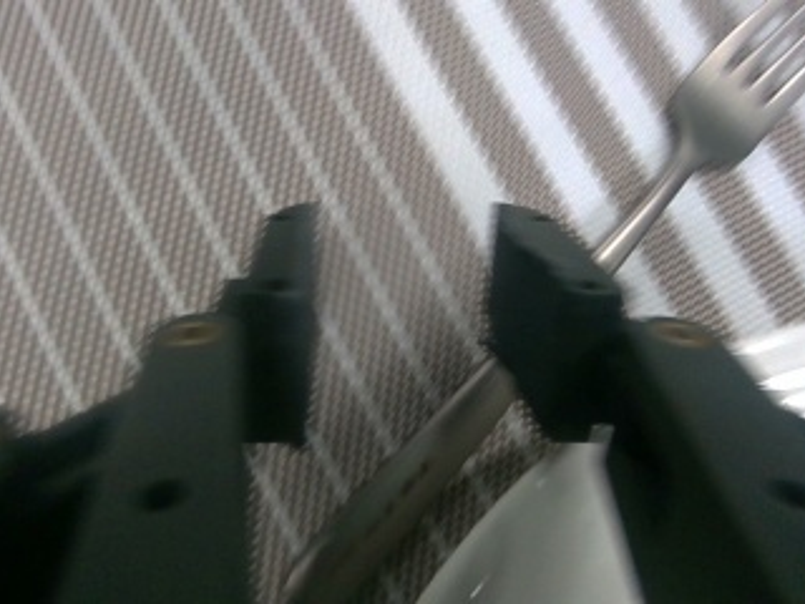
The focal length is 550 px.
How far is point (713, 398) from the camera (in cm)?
6.4
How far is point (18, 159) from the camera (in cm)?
11.3
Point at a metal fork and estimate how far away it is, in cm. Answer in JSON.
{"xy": [735, 96], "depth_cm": 13.4}
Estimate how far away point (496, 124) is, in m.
0.127
